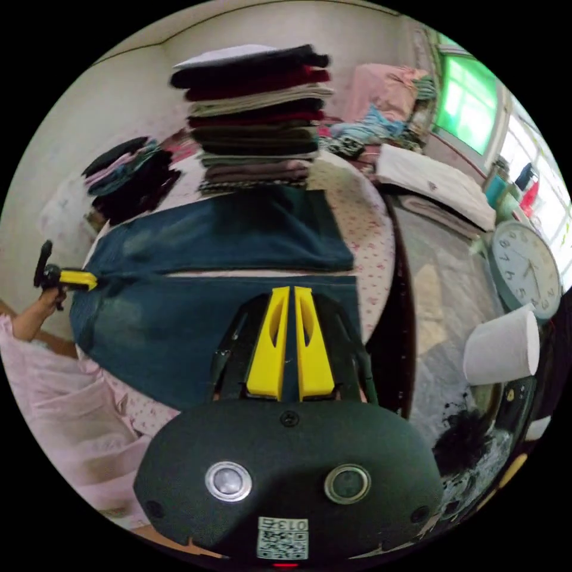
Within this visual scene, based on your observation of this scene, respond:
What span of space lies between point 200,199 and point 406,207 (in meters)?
0.555

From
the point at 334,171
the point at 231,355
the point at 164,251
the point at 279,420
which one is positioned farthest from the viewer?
the point at 334,171

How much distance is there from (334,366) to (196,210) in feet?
1.622

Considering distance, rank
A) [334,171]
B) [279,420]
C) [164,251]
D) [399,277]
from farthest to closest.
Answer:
[334,171]
[164,251]
[399,277]
[279,420]

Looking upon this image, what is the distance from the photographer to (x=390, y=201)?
32.1cm

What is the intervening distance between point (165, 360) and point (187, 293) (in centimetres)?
12.7

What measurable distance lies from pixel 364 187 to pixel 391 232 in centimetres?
18.4

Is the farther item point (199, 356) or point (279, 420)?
point (199, 356)

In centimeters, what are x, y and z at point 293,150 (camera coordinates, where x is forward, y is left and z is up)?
(31.0, -1.9, 32.8)

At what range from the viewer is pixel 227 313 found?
9.87 inches

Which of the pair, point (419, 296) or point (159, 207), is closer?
point (419, 296)

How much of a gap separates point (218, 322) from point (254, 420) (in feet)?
0.735

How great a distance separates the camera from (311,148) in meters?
0.302

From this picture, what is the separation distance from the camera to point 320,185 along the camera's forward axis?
1.321 ft

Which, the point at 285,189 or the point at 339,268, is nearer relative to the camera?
the point at 339,268

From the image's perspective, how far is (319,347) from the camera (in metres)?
0.075

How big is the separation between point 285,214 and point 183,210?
1.042ft

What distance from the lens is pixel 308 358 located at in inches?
2.78

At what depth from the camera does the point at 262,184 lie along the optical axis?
39.0 centimetres

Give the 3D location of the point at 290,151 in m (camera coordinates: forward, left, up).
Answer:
(0.316, -0.012, 0.329)

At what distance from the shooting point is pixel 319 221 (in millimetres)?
331

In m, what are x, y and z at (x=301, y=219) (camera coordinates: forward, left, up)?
(0.329, -0.034, 0.147)

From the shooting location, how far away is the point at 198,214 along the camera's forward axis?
1.254 feet
